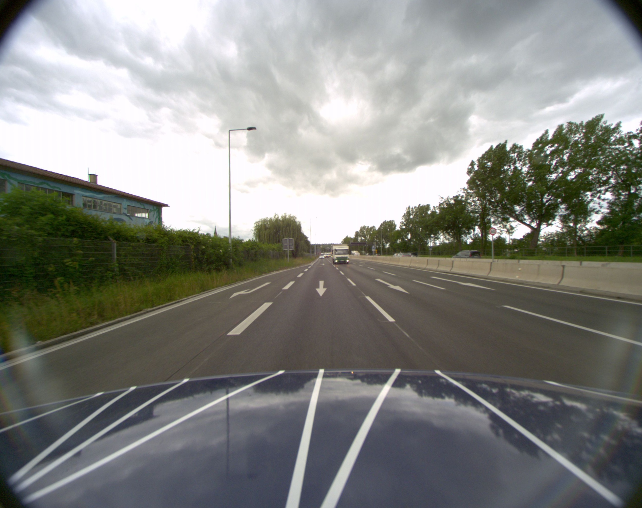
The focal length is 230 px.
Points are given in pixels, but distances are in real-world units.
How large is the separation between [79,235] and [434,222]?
47.9 meters

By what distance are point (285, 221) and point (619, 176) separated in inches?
1978

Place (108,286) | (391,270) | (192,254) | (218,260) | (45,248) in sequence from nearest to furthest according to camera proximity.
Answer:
1. (45,248)
2. (108,286)
3. (192,254)
4. (218,260)
5. (391,270)

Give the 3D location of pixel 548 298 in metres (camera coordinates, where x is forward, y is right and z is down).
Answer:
(7.25, 7.29, 1.35)

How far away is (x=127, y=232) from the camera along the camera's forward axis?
9344 millimetres

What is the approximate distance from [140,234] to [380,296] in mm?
11483

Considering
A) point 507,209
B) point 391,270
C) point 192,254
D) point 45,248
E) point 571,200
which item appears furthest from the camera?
point 507,209

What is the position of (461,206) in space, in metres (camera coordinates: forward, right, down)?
(40.28, 24.87, -8.96)

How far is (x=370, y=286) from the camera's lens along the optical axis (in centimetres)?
1148

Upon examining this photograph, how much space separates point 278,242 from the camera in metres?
52.3

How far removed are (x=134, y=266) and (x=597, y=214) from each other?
48.3 metres

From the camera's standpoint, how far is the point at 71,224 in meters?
7.38

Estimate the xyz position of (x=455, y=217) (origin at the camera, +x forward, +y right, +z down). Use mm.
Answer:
(39808, 23547, -6907)

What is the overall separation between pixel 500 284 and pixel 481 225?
142 feet

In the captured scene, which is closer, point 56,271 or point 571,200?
point 56,271

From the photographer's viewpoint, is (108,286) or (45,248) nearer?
(45,248)

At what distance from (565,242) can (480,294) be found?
1581 inches

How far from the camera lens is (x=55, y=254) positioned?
6931 mm

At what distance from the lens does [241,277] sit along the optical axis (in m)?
16.1

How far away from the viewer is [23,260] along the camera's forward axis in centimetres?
592

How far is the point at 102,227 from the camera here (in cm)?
927

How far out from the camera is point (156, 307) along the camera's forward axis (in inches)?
311
